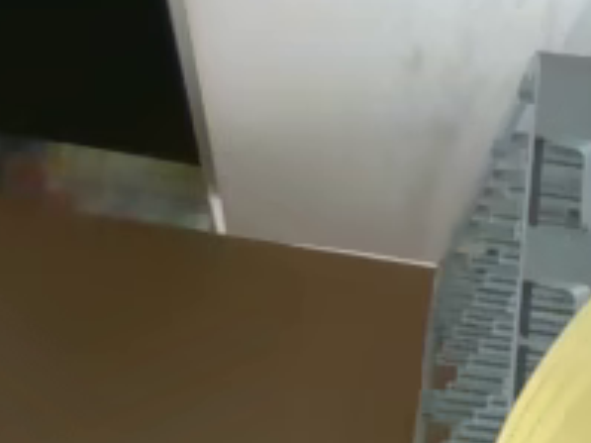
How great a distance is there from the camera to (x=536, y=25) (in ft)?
2.420

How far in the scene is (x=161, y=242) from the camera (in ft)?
4.272

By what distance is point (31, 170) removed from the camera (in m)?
1.240

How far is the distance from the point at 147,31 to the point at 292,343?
1.655ft

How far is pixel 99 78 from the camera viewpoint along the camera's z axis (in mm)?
990

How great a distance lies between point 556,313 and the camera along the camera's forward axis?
560mm

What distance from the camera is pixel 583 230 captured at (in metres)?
0.570

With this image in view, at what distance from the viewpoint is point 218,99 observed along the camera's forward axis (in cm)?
95.8

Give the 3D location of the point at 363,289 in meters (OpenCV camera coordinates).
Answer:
(0.095, 0.091, 1.282)

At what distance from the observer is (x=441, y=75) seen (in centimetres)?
83.3

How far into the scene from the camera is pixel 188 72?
0.920m

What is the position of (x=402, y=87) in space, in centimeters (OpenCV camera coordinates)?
(9.9, -12.0, 86.9)

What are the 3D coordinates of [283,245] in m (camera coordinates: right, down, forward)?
(-0.010, 0.033, 1.302)
